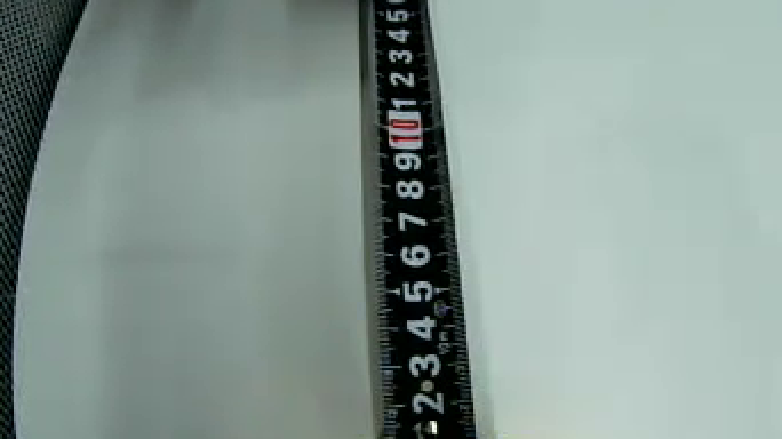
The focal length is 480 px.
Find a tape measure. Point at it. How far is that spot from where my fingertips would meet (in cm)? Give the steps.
Where the fingertips would meet: pixel (450, 427), depth ≈ 12.5 cm
Tape measure: pixel (426, 408), depth ≈ 11.0 cm
Forward = object depth - fingertip depth = 11.0 - 12.5 = -1.5 cm
Right of the fingertips ≈ -0.6 cm
Down from the fingertips ≈ -1.3 cm
Distance = √(forward² + right² + down²) = √((-1.5)² + (-0.6)² + (-1.3)²) = 2.1 cm
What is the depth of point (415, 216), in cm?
12.8
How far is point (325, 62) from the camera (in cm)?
17.1
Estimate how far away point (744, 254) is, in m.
0.142
